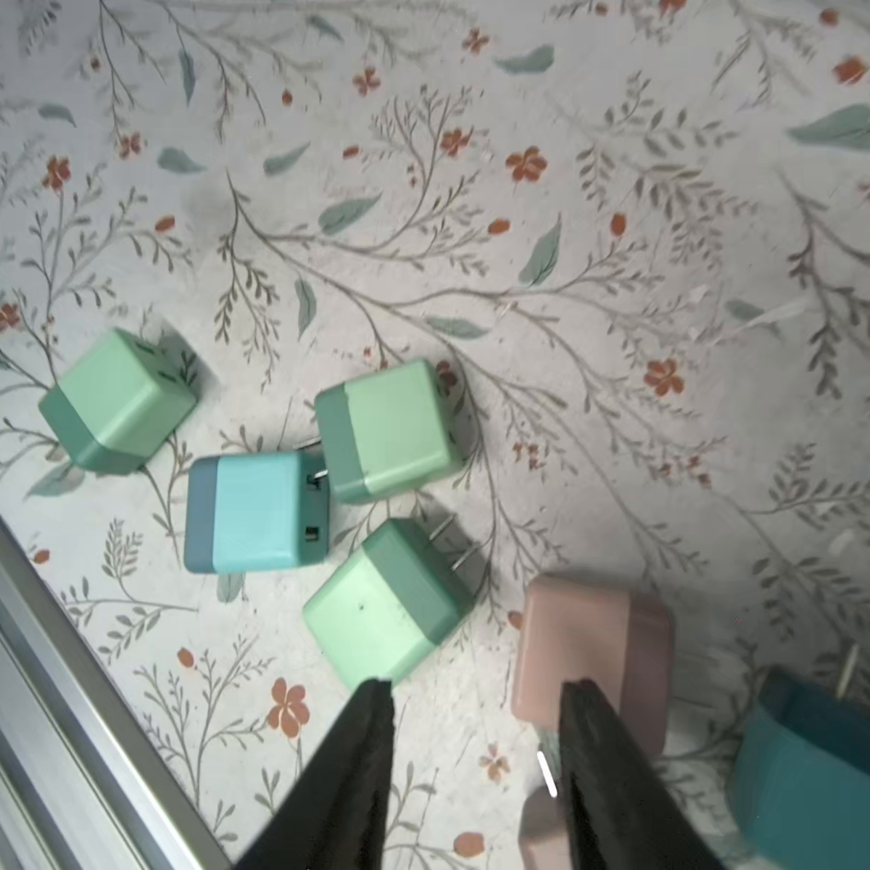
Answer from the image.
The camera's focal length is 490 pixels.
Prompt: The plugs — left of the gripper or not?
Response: Yes.

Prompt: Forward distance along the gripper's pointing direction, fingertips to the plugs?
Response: The plugs are 3.6 inches ahead.

